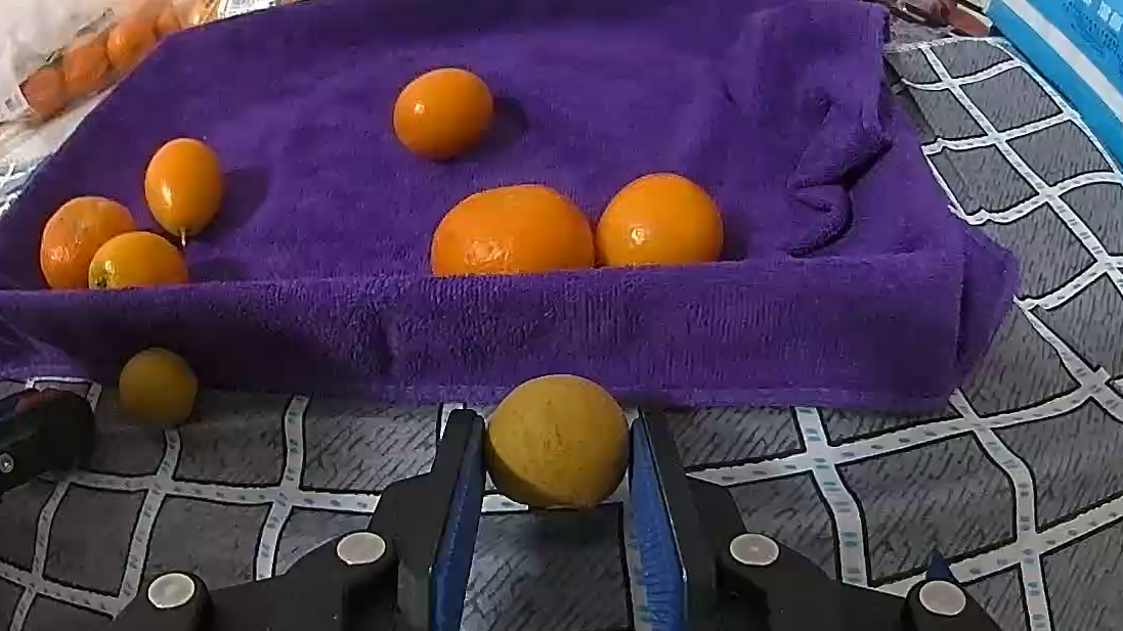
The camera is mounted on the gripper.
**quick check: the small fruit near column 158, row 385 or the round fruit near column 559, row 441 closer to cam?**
round fruit

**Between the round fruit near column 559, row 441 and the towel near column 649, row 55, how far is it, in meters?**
0.204

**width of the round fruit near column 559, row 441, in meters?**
0.025

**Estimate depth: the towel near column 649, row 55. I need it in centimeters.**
26.4

